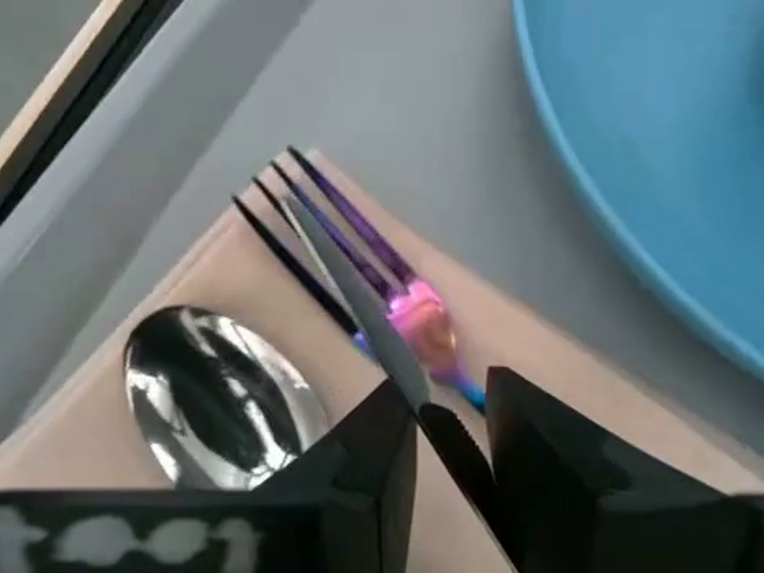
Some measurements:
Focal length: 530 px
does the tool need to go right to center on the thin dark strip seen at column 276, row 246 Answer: no
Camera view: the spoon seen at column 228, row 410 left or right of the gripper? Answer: left
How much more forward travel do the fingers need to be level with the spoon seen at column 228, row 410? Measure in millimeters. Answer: 12
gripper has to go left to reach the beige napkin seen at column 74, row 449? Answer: yes
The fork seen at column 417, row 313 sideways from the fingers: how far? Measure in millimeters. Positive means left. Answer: 8
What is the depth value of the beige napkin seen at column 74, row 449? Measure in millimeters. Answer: 131
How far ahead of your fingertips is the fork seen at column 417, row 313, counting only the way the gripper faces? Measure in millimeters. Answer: 35
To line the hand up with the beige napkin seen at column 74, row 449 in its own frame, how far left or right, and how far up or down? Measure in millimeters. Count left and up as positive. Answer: [94, -25]
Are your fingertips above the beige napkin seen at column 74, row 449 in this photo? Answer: yes
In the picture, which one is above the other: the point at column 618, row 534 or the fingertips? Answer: the fingertips
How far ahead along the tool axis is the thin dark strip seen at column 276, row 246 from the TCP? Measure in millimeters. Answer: 48
